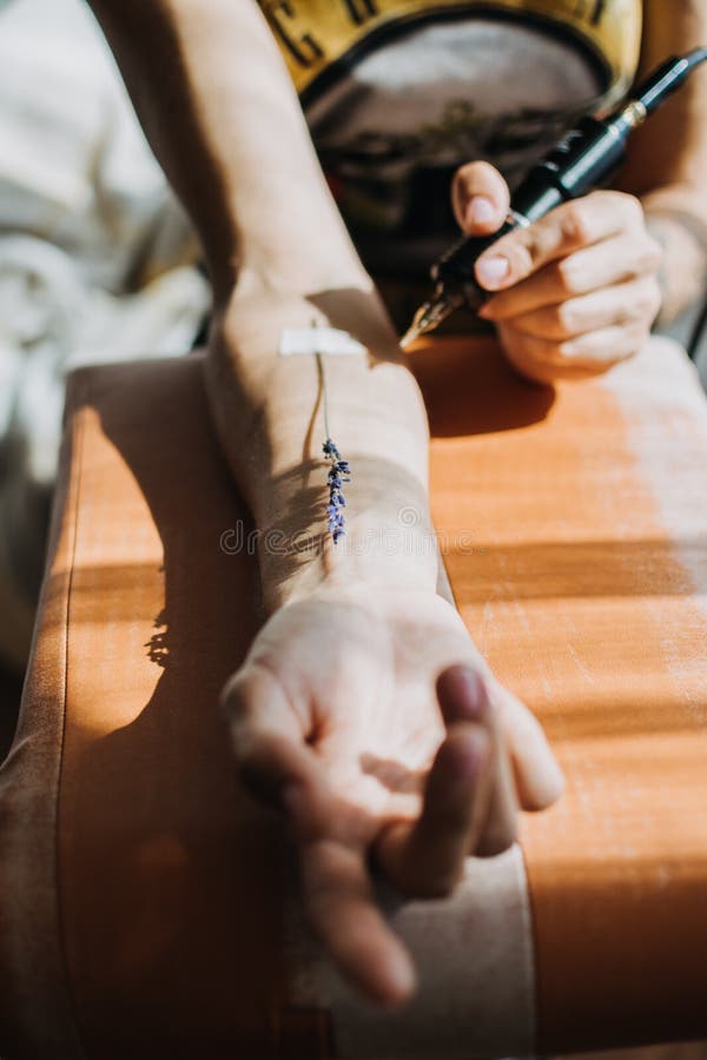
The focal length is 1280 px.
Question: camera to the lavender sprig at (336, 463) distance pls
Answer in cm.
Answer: 52.4 cm.

